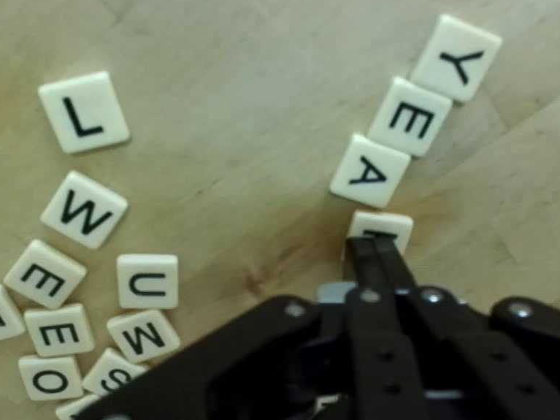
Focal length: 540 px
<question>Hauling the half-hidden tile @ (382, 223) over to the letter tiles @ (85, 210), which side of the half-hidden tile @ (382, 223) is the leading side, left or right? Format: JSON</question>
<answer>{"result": "left"}</answer>
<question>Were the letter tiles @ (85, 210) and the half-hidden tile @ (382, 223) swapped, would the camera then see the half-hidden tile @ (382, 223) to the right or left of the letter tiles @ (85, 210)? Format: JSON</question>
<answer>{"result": "left"}</answer>
